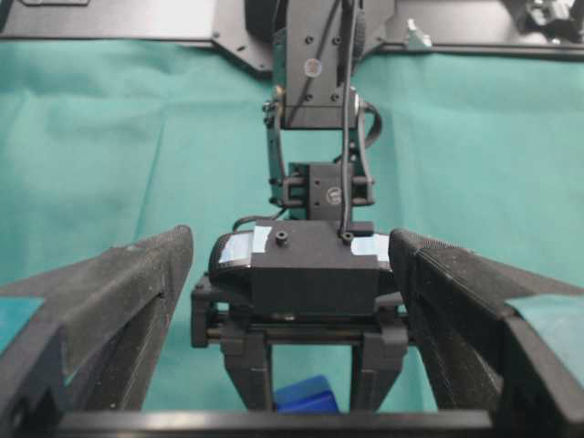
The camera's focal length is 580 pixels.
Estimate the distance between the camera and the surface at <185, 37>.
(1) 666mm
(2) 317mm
(1) 666mm
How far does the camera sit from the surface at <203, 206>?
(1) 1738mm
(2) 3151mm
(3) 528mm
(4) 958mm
(3) 528mm
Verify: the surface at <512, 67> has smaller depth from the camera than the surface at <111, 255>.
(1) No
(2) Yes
(1) No
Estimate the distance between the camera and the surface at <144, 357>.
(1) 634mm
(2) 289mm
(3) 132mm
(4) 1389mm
(3) 132mm
